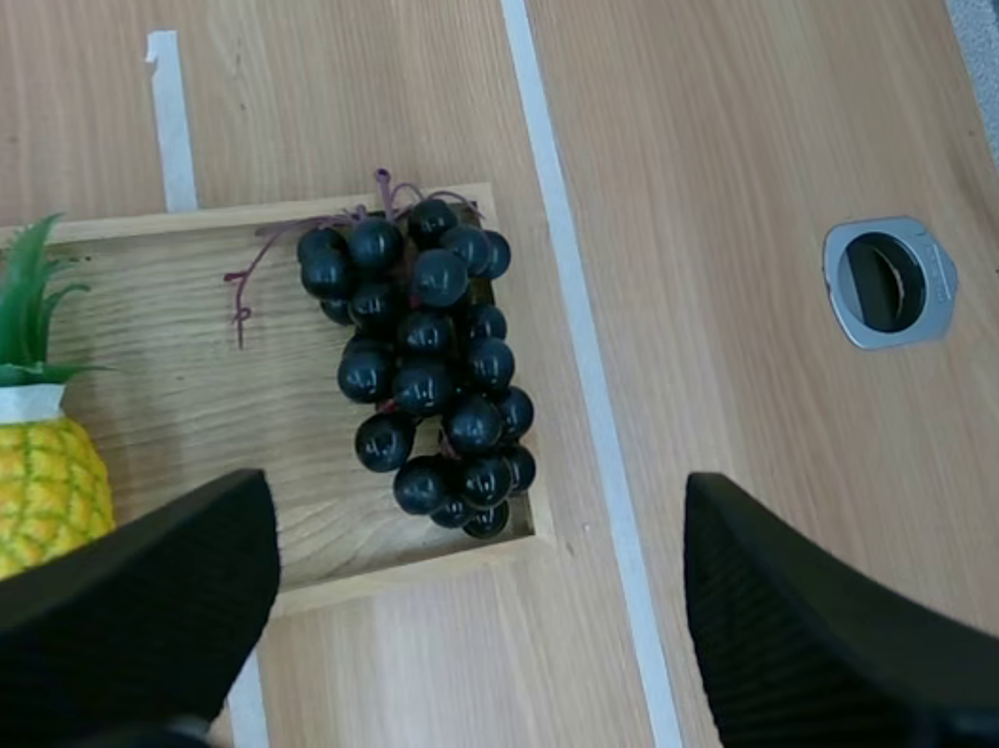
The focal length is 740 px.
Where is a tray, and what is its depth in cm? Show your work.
Location: (192, 407)
Edge pixels: (247, 207), (343, 598)
Size in the image = √((343 − 247)² + (598 − 207)²) = 403 px
Physical size ≈ 15.9 cm
Depth = focal length × physical size ÷ size in the image = 740 × 15.9 ÷ 403 = 29.2 cm
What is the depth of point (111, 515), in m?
0.255
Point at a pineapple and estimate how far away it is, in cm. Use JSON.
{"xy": [29, 473], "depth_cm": 23.1}
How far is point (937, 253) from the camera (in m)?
0.404
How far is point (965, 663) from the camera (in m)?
0.060
